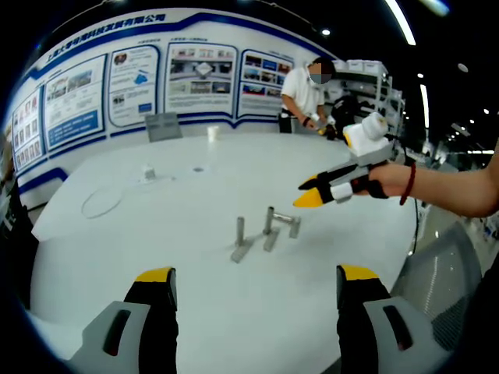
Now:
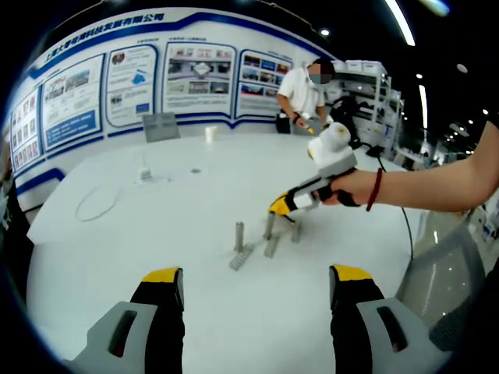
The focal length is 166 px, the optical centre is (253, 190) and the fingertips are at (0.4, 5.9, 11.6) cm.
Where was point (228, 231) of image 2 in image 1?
[228, 226]
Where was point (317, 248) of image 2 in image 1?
[317, 244]
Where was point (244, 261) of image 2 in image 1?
[245, 255]
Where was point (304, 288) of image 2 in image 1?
[303, 282]
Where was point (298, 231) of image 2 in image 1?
[296, 227]
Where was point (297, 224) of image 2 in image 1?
[296, 220]
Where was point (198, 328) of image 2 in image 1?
[197, 319]
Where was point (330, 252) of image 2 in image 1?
[330, 249]
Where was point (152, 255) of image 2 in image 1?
[155, 251]
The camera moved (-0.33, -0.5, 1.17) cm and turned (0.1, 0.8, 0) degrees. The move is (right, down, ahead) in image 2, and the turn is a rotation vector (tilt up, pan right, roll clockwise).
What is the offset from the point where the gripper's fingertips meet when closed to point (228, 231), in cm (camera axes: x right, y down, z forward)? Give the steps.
In image 1: (228, 226)
Lens distortion: small
With the camera's turn undone = (228, 226) rotated by (-0.1, -0.8, 0) degrees = (226, 226)
Disparity in y = 226 − 231 = -5 px, too small to triangulate
Depth ≈ 30.1 cm
Right of the camera ≈ -4.8 cm
Down from the camera ≈ 7.7 cm
From the fingertips = (right, down, depth) − fingertips = (-4.8, 7.7, 30.1) − (0.4, 5.9, 11.6) = (-5.2, 1.8, 18.5) cm
Would closing now pinch that exact spot? no
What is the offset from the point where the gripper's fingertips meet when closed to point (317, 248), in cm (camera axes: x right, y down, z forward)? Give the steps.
In image 1: (317, 244)
Lens distortion: small
With the camera's turn undone = (317, 244) rotated by (-0.1, -0.8, 0) degrees = (314, 244)
Disparity in y = 244 − 248 = -4 px, too small to triangulate
Depth ≈ 27.7 cm
Right of the camera ≈ 11.9 cm
Down from the camera ≈ 10.6 cm
From the fingertips = (right, down, depth) − fingertips = (11.9, 10.6, 27.7) − (0.4, 5.9, 11.6) = (11.5, 4.7, 16.1) cm
Would closing now pinch that exact spot? no
